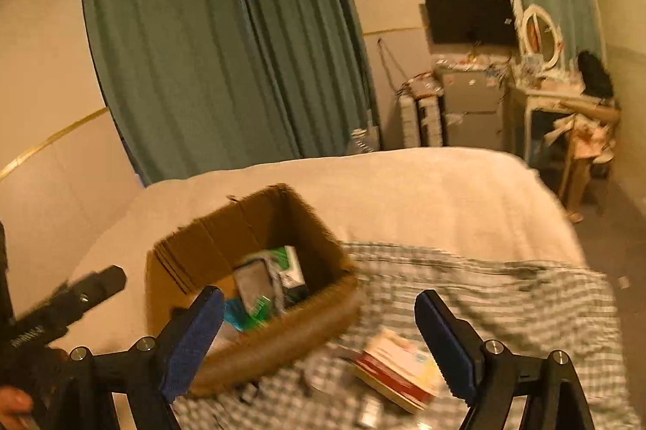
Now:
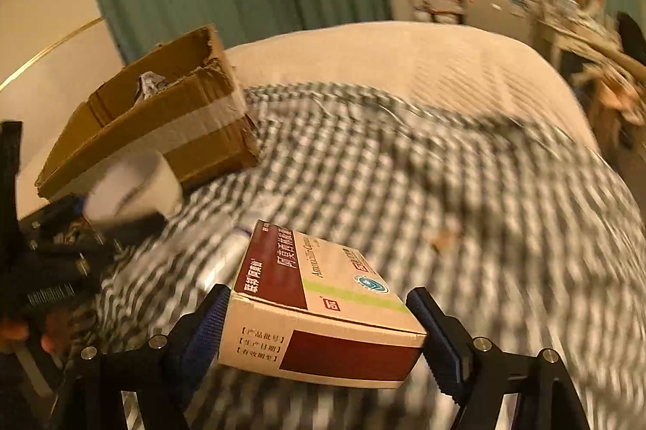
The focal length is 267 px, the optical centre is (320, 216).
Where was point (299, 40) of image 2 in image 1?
[345, 182]
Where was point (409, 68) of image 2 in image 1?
[452, 222]
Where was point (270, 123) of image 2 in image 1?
hidden
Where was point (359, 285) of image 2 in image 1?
hidden
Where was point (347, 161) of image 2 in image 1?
hidden
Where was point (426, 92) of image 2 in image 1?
[469, 246]
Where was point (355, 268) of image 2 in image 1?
hidden
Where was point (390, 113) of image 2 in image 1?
[452, 273]
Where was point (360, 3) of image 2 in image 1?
[344, 91]
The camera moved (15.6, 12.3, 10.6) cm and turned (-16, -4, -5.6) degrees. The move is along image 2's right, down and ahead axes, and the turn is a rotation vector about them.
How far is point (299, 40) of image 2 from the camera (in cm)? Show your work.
Same point in image 1: (345, 182)
Lens distortion: too large to triangulate
Depth ≈ 45.4 cm
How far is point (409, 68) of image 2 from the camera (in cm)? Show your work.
Same point in image 1: (452, 222)
Lens distortion: too large to triangulate
Depth ≈ 32.2 cm
